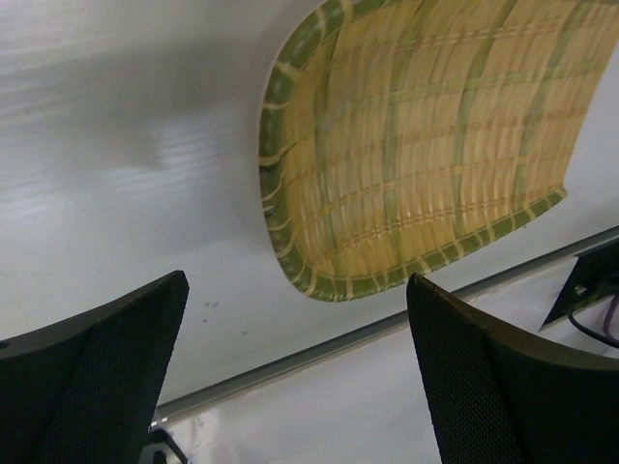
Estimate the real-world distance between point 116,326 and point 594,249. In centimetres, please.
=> 44.8
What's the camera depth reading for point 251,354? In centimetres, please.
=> 28.5
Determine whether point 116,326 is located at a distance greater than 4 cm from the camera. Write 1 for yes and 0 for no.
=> 1
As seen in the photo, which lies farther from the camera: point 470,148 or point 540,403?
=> point 470,148
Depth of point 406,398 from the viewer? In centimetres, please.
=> 42.6
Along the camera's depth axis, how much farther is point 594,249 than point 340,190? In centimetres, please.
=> 17.4
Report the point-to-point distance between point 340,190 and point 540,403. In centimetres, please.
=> 16.1
